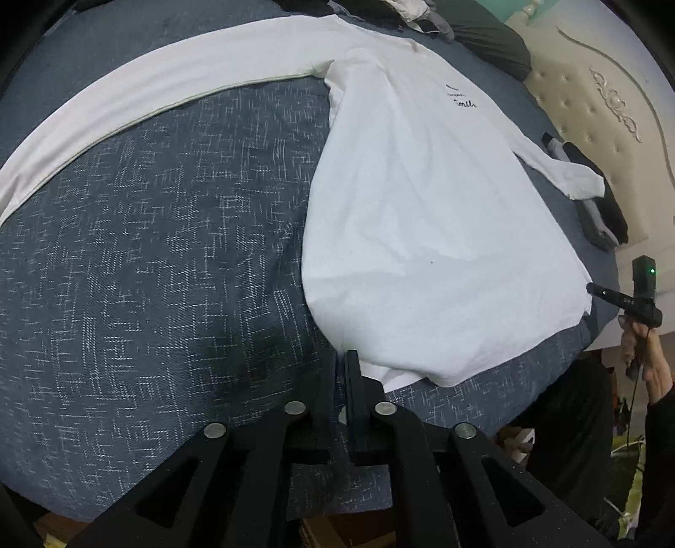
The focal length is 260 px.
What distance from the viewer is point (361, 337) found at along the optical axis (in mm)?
163

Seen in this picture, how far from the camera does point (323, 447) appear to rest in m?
0.065

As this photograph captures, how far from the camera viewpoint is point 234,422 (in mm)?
121

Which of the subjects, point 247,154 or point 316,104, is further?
point 316,104

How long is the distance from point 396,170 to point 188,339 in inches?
8.83

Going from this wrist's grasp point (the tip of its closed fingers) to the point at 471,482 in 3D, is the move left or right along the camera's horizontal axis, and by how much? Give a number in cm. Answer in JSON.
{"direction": "right", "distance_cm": 3.3}

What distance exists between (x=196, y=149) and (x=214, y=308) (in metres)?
0.126

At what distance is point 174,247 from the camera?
0.139 m

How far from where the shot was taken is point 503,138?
15.36 inches

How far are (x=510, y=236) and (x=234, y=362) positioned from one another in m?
0.342

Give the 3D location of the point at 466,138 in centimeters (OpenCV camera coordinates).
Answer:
(19.8, -22.6, 32.1)

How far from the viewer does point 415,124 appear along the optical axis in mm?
274

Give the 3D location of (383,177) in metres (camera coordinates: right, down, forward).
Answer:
(0.041, -0.096, 0.219)

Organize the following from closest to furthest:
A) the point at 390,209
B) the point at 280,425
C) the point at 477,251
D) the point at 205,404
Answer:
the point at 280,425, the point at 205,404, the point at 390,209, the point at 477,251

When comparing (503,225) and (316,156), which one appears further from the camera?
(503,225)

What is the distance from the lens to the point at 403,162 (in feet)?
0.783

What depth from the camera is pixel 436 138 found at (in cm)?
28.5

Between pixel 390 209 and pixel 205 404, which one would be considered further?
pixel 390 209

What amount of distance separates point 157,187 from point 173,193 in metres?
0.014

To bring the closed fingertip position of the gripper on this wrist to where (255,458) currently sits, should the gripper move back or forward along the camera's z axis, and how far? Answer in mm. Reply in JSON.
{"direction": "back", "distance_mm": 77}

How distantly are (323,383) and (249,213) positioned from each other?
5.01 inches

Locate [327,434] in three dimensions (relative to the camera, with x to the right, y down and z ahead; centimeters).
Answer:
(-0.3, 4.5, 6.9)

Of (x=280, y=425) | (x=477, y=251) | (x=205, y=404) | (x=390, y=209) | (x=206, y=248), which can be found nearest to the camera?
(x=280, y=425)

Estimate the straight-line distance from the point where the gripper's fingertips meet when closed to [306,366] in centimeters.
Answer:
2.9

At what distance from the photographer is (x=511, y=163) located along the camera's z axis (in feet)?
1.181

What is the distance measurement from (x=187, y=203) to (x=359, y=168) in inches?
5.57

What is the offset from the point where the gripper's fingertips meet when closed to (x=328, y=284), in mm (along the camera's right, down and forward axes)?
(-6, -35, 36)
